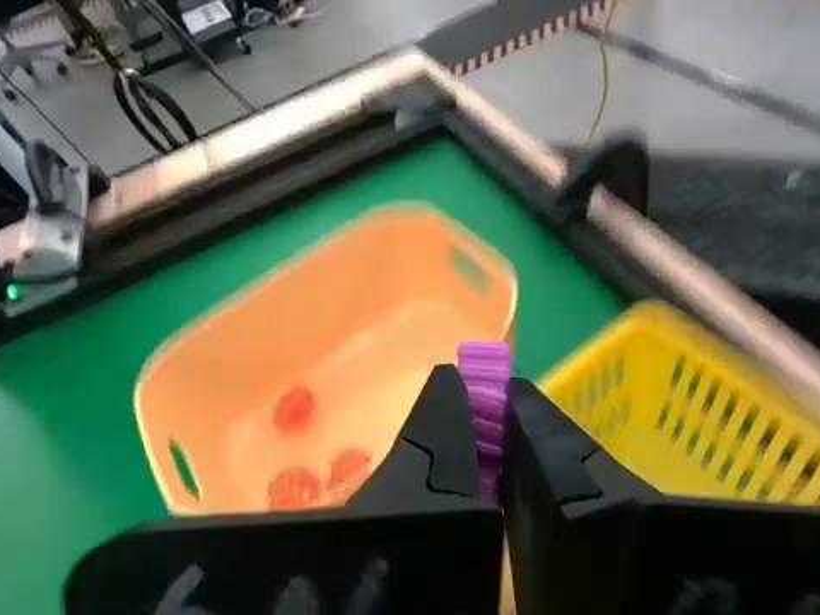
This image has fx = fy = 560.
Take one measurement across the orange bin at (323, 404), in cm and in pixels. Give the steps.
Actual span ≈ 16.0 cm
Edge pixels: (158, 484), (503, 260)
Apparent span = √((503 - 158)² + (484 - 260)²) = 411 px
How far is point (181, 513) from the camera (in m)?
0.194
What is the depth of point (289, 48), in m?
2.748
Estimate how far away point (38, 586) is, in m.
0.258
